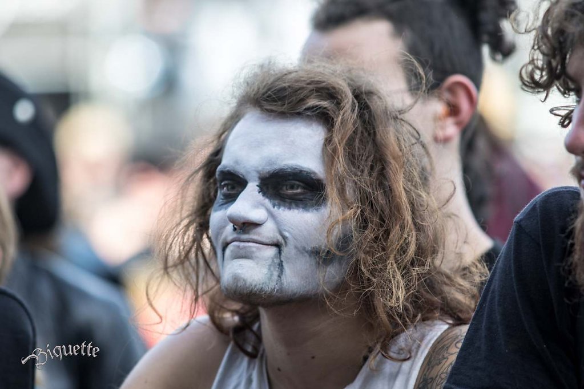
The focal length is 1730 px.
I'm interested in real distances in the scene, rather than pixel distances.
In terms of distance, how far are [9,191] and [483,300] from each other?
4921mm

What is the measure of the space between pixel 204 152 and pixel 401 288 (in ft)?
3.42

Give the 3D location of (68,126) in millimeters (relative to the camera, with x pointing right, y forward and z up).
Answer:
(-1796, 13883, 549)

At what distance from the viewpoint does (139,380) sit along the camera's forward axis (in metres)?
5.01

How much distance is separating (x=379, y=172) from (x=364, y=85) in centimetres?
38

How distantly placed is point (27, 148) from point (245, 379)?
3.69 metres

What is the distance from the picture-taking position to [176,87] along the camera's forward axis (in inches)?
811

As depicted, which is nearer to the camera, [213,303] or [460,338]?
[460,338]

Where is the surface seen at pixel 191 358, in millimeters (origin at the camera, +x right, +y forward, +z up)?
(-296, 5078, -483)

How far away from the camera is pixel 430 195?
15.8 feet

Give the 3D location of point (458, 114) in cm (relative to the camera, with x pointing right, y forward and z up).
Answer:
(59, 610, 28)

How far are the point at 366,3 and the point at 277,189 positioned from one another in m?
2.22

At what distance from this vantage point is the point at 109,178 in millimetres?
13336

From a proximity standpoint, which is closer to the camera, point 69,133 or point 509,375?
point 509,375

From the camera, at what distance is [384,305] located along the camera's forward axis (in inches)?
177

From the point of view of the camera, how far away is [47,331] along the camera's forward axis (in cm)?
750

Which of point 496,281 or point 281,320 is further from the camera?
point 281,320

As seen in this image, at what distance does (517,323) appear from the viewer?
3.43 metres

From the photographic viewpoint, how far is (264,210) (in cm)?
435

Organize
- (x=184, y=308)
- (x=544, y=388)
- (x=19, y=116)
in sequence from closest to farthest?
1. (x=544, y=388)
2. (x=184, y=308)
3. (x=19, y=116)

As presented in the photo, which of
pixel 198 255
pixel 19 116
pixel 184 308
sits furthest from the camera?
pixel 19 116

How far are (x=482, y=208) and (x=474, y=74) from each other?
1.20 metres

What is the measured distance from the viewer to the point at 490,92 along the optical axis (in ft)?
35.1
